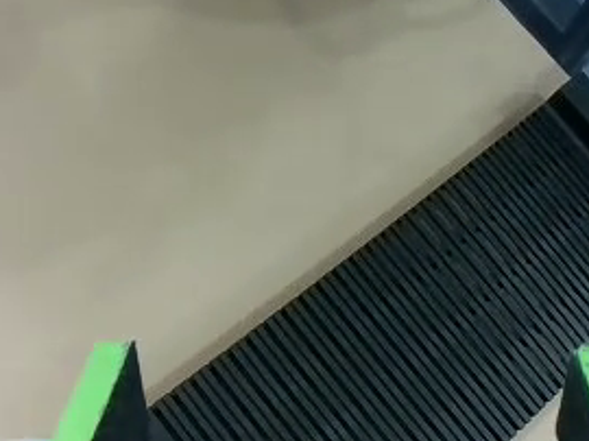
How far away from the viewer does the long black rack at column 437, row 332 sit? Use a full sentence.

In camera coordinates, the long black rack at column 437, row 332 has a depth of 0.559 metres.

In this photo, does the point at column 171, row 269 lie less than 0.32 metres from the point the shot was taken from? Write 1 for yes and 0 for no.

0

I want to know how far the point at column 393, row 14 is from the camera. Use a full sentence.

The point at column 393, row 14 sits 0.656 metres from the camera.

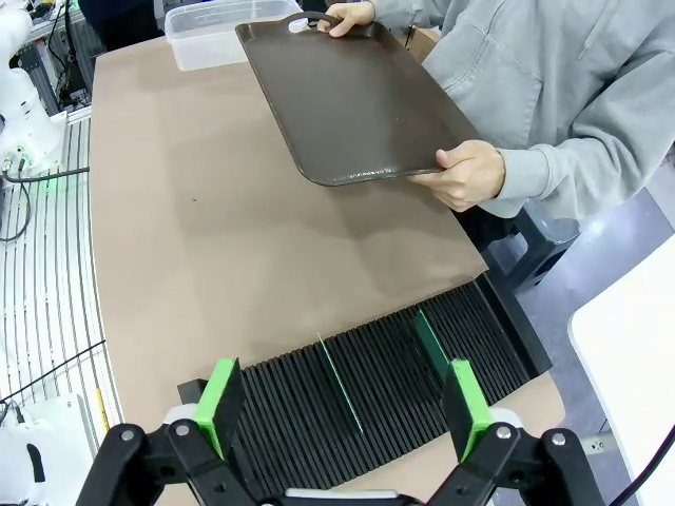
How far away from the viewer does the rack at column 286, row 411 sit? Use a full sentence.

In camera coordinates, the rack at column 286, row 411 has a depth of 0.437 metres.

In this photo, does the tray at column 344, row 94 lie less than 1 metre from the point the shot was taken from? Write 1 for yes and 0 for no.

1

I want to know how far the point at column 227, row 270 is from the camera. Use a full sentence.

The point at column 227, row 270 sits 0.537 metres from the camera.

